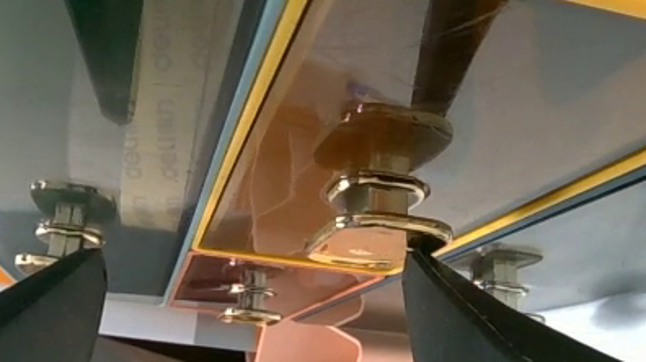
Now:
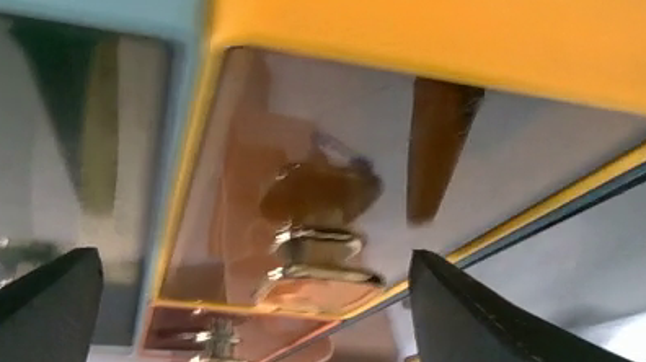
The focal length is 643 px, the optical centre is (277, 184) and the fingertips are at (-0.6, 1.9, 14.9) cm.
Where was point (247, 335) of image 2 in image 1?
[281, 288]
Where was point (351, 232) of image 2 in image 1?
[416, 180]
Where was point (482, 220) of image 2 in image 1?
[558, 173]
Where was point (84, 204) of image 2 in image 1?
[130, 148]
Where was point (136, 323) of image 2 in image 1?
[172, 273]
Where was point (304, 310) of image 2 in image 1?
[359, 261]
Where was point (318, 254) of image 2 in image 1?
[380, 203]
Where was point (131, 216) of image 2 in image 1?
[180, 157]
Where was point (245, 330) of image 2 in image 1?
[280, 283]
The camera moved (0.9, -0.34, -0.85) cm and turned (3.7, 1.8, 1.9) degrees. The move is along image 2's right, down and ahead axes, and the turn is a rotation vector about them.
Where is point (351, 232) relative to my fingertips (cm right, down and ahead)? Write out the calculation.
Match in image 1: (416, 180)
Lens distortion: small
Without the rotation = (416, 180) rotated by (-3.7, -1.8, -1.9) degrees = (396, 217)
Shift in x = 396 - 351 = 45 px
Pixels from centre = 396 - 277 = 119 px
Depth = (focal length · move right - pixels from centre · move ahead) / shift = (643 · 0.9 - 119 · (-0.85)) / 45 = (578.7 - (-101.15)) / 45 = 679.85 / 45 = 15.1 cm
Right of the camera = (x - centre x) · depth / focal length = (351 - 277) · 15.1 / 643 = 1.7 cm
Down from the camera = (y - centre y) · depth / focal length = (232 - 184) · 15.1 / 643 = 1.1 cm
From the fingertips = (right, down, depth) - fingertips = (1.7, 1.1, 15.1) - (-0.6, 1.9, 14.9) = (2.3, -0.8, 0.2) cm
Would the fingertips close on that exact spot? maybe
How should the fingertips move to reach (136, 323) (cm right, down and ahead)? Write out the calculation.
Match in image 1: (172, 273)
Lens distortion: small
Without the rotation = (172, 273) rotated by (-3.7, -1.8, -1.9) degrees = (154, 320)
Shift in x = 154 - 136 = 18 px
Pixels from centre = 154 - 277 = -123 px
Depth = (focal length · move right - pixels from centre · move ahead) / shift = (643 · 0.9 - (-123) · (-0.85)) / 18 = (578.7 - 104.55) / 18 = 474.15 / 18 = 26.3 cm
Right of the camera = (x - centre x) · depth / focal length = (136 - 277) · 26.3 / 643 = -5.8 cm
Down from the camera = (y - centre y) · depth / focal length = (323 - 184) · 26.3 / 643 = 5.7 cm
From the fingertips = (right, down, depth) - fingertips = (-5.8, 5.7, 26.3) - (-0.6, 1.9, 14.9) = (-5.2, 3.8, 11.4) cm
Would the fingertips close on that exact spot? no
